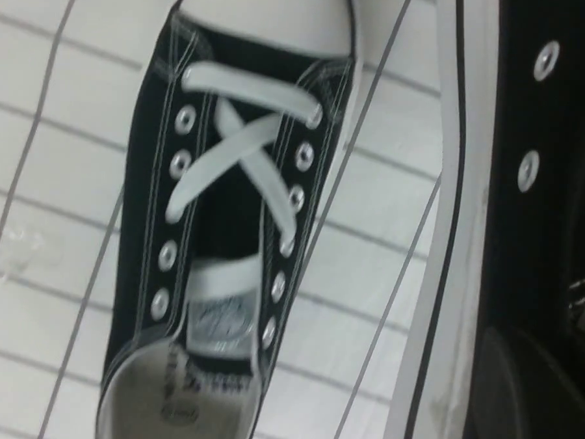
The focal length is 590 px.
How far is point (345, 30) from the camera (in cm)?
28.0
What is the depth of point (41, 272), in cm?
29.0
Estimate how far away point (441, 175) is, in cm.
29.2
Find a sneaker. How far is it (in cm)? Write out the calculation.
Position in the image: (245, 105)
Opposite edges: (124, 203), (308, 235)
Size in pixels = √((308 - 124)² + (235 - 203)²) = 187 px
Physical size ≈ 7.6 cm
Distance from the camera = focal length · physical size / size in pixels = 590 · 7.6 / 187 = 24.0 cm
